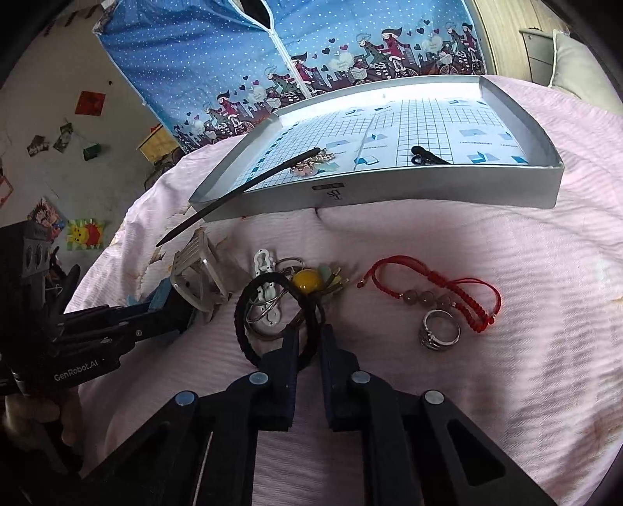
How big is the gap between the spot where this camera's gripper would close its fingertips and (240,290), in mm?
70

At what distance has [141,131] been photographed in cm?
171.8

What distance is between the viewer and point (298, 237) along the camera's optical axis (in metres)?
0.178

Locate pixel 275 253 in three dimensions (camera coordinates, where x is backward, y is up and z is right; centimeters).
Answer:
(-18.0, 1.3, -2.4)

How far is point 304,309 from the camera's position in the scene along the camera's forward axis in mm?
123

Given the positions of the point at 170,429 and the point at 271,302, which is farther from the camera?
the point at 271,302

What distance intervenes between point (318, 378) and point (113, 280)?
0.344 meters

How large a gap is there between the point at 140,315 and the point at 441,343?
184 mm

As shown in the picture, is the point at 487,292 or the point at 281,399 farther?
the point at 487,292

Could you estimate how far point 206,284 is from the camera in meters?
0.160

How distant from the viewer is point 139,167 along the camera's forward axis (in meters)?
1.800

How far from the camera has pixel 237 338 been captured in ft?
0.447

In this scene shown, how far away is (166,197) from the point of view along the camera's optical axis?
0.373 meters

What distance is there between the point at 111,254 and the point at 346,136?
1.490ft

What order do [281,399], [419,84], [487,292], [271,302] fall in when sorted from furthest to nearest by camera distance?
[419,84]
[271,302]
[487,292]
[281,399]

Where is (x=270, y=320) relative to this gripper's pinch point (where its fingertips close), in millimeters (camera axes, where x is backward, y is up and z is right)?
(-14, 6, -24)

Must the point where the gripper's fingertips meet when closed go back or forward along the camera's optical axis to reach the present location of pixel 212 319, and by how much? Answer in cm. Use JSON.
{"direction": "forward", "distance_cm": 3.6}

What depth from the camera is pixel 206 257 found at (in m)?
0.140

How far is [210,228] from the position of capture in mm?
253

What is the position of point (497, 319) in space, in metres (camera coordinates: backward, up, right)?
(-0.084, -0.022, 0.088)

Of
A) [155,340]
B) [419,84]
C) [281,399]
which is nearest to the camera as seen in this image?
[281,399]

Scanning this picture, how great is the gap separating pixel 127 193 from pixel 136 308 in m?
2.346

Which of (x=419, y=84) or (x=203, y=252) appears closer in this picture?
(x=203, y=252)

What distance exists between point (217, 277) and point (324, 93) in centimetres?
33.4

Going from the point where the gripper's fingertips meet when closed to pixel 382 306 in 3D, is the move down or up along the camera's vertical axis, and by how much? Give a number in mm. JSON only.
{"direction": "up", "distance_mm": 19}

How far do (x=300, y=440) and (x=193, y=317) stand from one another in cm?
13.2

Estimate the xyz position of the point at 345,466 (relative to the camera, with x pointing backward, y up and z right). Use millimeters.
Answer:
(-72, -79, 15)
